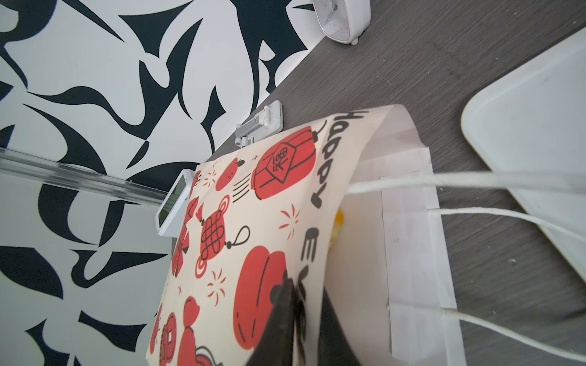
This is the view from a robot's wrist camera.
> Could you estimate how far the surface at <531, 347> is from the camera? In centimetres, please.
14.3 cm
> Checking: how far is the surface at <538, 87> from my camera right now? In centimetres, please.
17.8 cm
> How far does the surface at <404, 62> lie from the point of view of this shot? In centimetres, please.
26.9 cm
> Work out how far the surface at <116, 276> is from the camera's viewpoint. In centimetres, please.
43.3 cm
